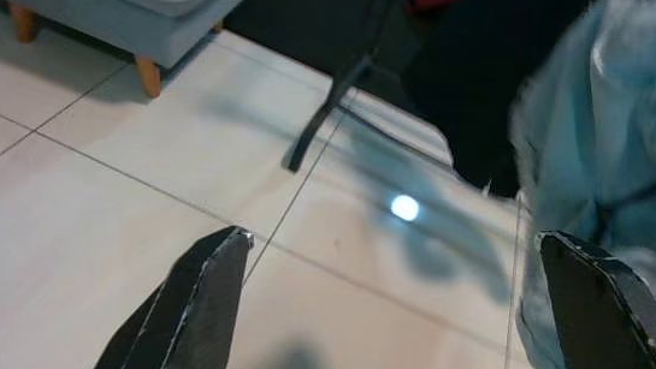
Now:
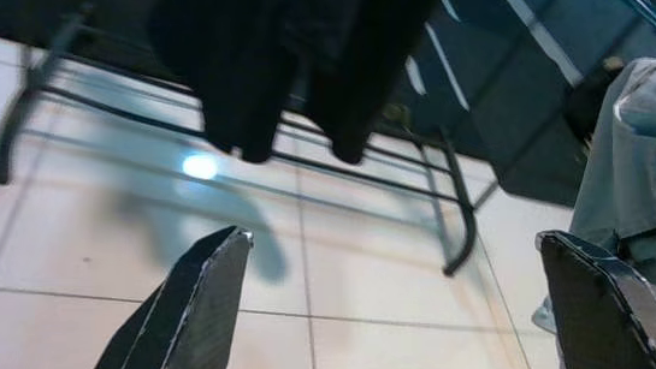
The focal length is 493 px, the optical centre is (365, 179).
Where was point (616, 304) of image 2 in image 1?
on the gripper
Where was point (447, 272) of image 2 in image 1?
hidden
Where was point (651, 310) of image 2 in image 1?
on the gripper
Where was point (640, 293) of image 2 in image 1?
on the gripper
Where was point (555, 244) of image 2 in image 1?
on the gripper
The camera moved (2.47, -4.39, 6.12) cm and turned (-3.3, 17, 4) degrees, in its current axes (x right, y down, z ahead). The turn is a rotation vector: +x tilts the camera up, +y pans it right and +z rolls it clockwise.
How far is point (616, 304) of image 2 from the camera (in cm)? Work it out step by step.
Match in image 1: it moves with the camera, so can't triangulate
Depth by eye: about 8.1 cm
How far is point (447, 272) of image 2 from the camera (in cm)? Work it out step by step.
Match in image 1: hidden, so can't triangulate
Depth by eye: about 119.4 cm
